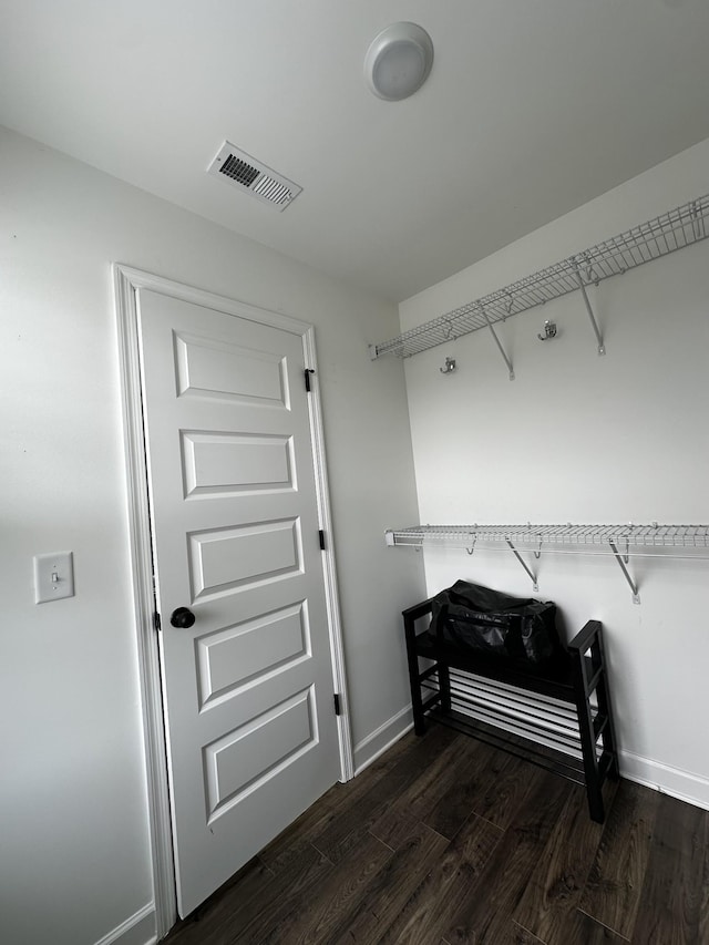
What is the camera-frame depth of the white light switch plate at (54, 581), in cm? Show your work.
Opposite edges: (53, 553), (53, 602)
Physical size across the line of sight ≈ 14.6 cm
Size in the image = 602 - 553 = 49 px
Focal length ≈ 380 px
Distance = focal length × physical size / size in the image = 380 × 14.6 / 49 = 113.2 cm
